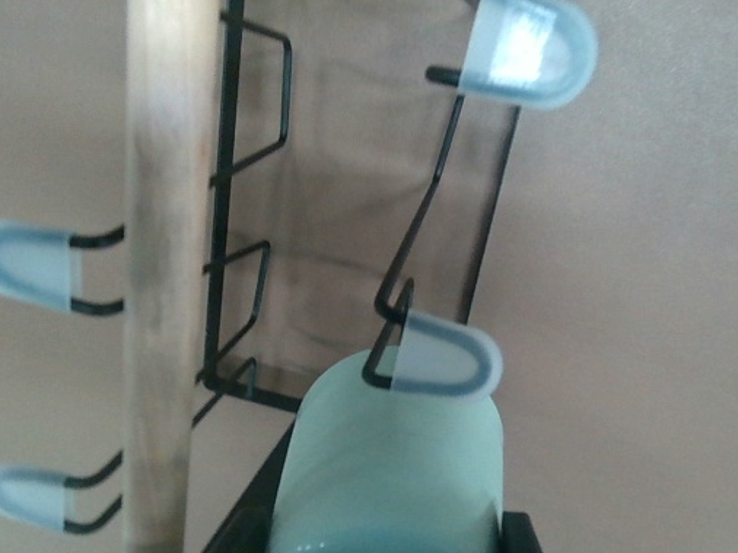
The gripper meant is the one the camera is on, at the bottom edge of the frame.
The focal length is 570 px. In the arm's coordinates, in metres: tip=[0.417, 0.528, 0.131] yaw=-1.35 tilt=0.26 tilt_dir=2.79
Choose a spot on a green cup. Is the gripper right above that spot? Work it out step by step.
Green cup: pixel (381, 523)
Spot straight below the gripper: (388, 537)
Gap right in the image: about 0.005 m
Gap up in the image: about 0.028 m
Image right, in the arm's axes = (cos(yaw), sin(yaw)) = (cos(-1.35), sin(-1.35)) = (0.219, -0.976)
Image up, in the arm's axes = (-sin(yaw), cos(yaw)) = (0.976, 0.219)
Move = gap right * image right + gap up * image up = 0.005 * (0.219, -0.976) + 0.028 * (0.976, 0.219) = (0.028, 0.001) m
Target = tip + move = (0.417, 0.528) + (0.028, 0.001) = (0.445, 0.529) m
Distance to move = sqrt(0.028^2 + 0.001^2) = 0.028 m
Lined up (within 0.02 m)? 0.028 >= 0.02, so no
